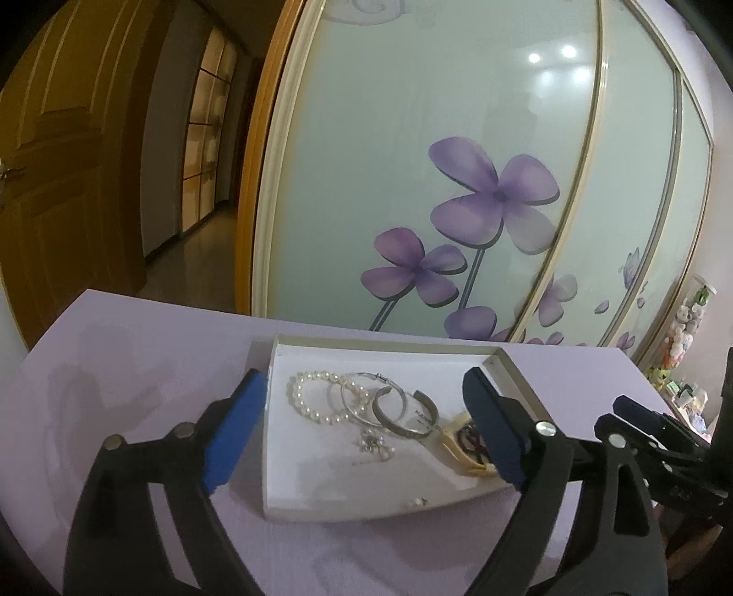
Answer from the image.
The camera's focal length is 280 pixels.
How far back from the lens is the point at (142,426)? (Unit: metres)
Roughly 0.18 meters.
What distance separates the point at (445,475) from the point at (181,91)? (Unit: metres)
About 2.70 meters apart.
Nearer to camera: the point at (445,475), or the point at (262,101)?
The point at (445,475) is closer.
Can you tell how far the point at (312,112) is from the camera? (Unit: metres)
0.52 meters from the camera.
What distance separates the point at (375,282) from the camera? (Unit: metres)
0.76 meters.
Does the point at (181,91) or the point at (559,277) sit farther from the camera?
I think the point at (181,91).
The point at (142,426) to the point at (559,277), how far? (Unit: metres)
Roughly 1.19 meters in a straight line.
